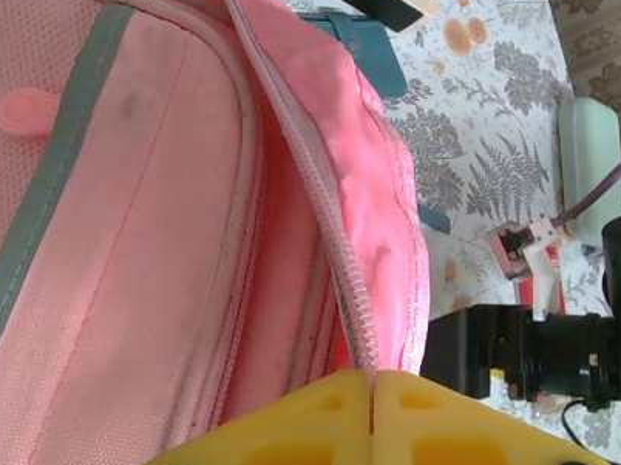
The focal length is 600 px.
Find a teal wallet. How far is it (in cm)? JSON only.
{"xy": [362, 36], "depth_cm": 52.1}
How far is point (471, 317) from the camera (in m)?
0.395
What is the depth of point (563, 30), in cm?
85.0
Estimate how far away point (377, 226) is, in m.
0.119
